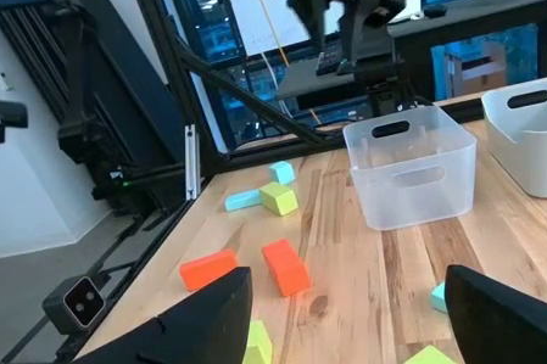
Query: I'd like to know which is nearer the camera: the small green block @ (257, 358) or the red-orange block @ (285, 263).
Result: small green block
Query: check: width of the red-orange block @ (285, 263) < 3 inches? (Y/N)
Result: Y
